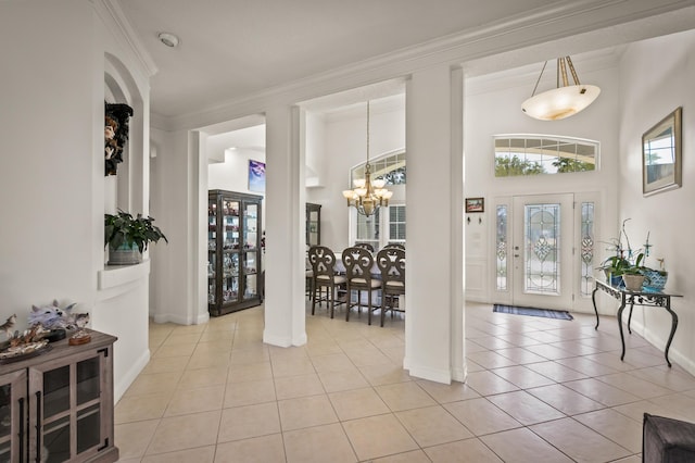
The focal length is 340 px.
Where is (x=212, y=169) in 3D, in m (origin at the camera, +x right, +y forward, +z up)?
(-2.27, 5.63, 1.05)

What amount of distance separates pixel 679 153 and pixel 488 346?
2.59 metres

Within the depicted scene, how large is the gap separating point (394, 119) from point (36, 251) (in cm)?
600

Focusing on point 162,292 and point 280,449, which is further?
point 162,292

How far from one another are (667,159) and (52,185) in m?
5.15

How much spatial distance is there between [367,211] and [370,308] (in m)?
1.70

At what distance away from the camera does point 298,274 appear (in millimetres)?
3633

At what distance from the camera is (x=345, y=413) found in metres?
2.31

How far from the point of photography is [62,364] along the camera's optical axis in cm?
162

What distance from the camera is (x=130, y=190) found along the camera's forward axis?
2.91 metres

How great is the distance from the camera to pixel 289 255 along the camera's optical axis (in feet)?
11.8

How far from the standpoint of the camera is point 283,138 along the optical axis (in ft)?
11.8

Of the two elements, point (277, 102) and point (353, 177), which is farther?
point (353, 177)

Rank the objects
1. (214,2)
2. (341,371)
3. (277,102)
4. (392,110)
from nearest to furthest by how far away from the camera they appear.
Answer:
1. (214,2)
2. (341,371)
3. (277,102)
4. (392,110)

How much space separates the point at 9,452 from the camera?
1.44 metres

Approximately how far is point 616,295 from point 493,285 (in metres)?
2.38

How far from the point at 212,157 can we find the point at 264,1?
11.9 ft

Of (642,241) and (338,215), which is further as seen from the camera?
(338,215)

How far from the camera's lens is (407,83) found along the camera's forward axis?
2945 mm

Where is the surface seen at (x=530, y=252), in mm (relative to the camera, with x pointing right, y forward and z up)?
(3053, 5590, -353)

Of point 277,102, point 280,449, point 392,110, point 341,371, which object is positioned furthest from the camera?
point 392,110

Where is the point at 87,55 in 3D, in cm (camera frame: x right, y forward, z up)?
(-163, 210, 110)

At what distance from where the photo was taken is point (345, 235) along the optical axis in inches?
285
